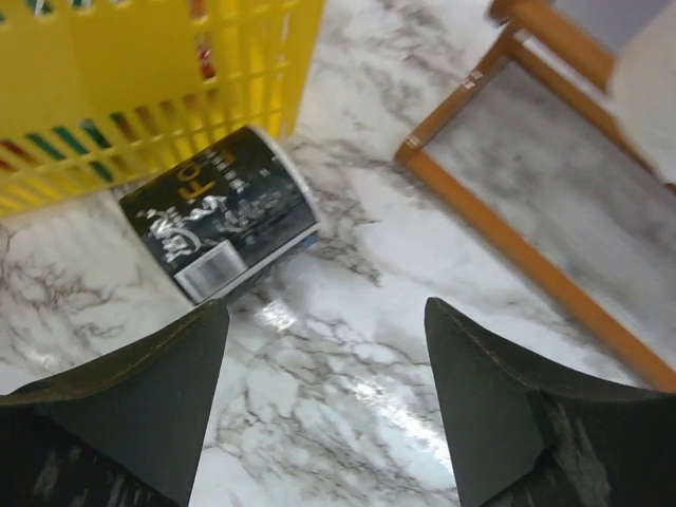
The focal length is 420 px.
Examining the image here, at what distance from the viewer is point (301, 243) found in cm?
28.7

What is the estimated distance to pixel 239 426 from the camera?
31.0cm

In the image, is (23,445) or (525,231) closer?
(23,445)

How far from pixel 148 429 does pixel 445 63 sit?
427 millimetres

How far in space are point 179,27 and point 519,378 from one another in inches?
8.20

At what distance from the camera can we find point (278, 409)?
1.035 ft

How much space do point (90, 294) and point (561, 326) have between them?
1.281 ft

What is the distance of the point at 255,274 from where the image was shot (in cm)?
27.4

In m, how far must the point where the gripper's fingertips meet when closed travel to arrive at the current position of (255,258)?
0.127

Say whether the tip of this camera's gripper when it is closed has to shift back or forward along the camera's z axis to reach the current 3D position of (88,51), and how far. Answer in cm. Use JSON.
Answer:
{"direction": "forward", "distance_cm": 4.1}

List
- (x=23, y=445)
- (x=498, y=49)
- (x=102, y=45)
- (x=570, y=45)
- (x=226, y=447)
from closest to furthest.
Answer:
(x=23, y=445)
(x=102, y=45)
(x=570, y=45)
(x=226, y=447)
(x=498, y=49)

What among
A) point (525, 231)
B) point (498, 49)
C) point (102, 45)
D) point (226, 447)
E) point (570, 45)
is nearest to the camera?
point (102, 45)

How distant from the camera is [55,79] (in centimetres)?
20.2

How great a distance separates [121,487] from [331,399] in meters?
0.254

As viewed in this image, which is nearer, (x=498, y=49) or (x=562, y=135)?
(x=498, y=49)

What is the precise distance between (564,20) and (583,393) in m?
0.248

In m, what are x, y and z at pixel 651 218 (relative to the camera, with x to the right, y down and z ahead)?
(0.296, -0.036, 0.391)

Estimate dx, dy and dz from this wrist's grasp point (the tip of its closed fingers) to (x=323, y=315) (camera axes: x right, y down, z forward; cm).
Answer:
(-0.8, 2.9, 18.9)

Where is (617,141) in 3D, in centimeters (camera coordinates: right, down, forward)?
(26.6, -11.0, 39.5)

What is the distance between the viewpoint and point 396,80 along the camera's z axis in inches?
15.93

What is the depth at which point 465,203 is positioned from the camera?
35.1 centimetres

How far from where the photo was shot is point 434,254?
1.186 ft

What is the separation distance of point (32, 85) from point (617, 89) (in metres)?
0.302

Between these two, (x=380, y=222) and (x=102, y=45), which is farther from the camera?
(x=380, y=222)

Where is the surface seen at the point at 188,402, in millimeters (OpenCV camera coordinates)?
(-41, 40, 112)

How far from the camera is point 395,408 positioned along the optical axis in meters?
0.325

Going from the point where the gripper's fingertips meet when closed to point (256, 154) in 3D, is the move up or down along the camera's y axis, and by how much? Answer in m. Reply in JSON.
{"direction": "up", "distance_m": 0.083}
